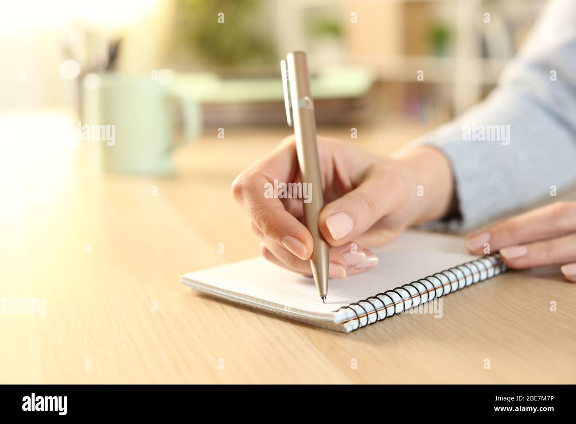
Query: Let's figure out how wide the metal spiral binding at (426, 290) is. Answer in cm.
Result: 1.2 centimetres.
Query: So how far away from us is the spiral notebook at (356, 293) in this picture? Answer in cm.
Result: 46.4 centimetres.
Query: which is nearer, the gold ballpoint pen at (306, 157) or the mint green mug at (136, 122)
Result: The gold ballpoint pen.
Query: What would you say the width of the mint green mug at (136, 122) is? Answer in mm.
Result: 88 millimetres.
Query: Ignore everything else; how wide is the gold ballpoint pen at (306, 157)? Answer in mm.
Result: 10 millimetres.
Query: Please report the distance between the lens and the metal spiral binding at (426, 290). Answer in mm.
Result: 468 millimetres.
